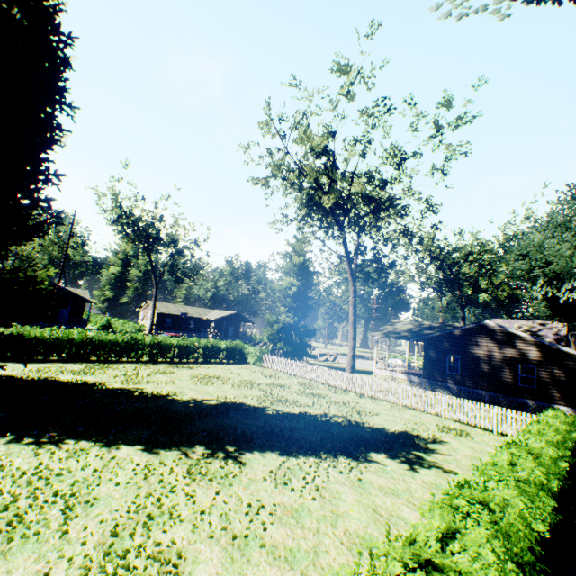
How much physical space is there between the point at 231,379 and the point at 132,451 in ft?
41.8

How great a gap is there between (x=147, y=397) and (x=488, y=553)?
14.2 meters

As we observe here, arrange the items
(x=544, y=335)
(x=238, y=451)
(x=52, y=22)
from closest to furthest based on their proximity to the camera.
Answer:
(x=238, y=451)
(x=52, y=22)
(x=544, y=335)

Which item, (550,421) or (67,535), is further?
(550,421)

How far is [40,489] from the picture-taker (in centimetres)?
625

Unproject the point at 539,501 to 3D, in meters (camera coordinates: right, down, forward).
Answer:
(4.38, 3.72, 5.01)

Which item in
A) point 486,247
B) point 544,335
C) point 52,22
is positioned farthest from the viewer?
point 544,335

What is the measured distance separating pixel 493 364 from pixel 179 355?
1044 inches

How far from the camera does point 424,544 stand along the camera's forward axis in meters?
3.60

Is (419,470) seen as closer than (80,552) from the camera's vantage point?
No

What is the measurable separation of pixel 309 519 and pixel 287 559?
50.1 inches

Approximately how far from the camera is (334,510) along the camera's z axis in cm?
672

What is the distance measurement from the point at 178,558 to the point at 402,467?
24.5 feet

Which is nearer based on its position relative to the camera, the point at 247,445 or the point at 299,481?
the point at 299,481

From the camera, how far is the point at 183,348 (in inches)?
1035

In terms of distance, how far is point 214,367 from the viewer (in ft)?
83.3

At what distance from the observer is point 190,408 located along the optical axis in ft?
43.1

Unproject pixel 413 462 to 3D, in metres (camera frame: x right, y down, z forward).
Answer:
(4.40, 6.10, 10.09)

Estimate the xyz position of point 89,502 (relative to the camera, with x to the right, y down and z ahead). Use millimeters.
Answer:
(-4145, 4484, 6016)

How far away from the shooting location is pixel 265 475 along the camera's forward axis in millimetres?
7953

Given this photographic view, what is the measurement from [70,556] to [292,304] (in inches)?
1207

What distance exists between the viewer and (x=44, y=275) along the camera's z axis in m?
15.8

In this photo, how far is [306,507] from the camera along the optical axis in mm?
6754
